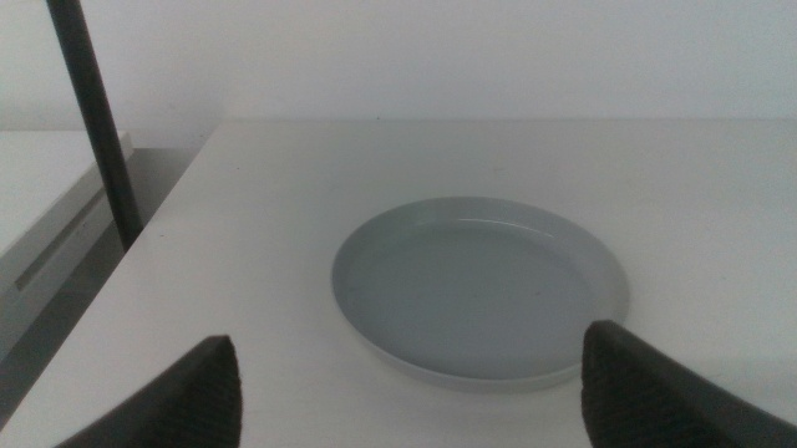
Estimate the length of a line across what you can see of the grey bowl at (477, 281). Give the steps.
True span ≈ 18.5 cm
Edges: (335, 294), (628, 294)
Span in pixels = 628 - 335 = 293 px
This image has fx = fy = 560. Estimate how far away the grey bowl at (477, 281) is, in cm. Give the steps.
Distance from the camera = focal length * true span / span in pixels = 560 * 18.5 / 293 = 35.4 cm
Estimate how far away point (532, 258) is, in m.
0.407
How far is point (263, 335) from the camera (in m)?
0.344
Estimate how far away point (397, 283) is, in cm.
38.5
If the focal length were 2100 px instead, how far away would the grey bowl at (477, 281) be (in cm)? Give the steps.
Distance from the camera = focal length * true span / span in pixels = 2100 * 18.5 / 293 = 132.6 cm
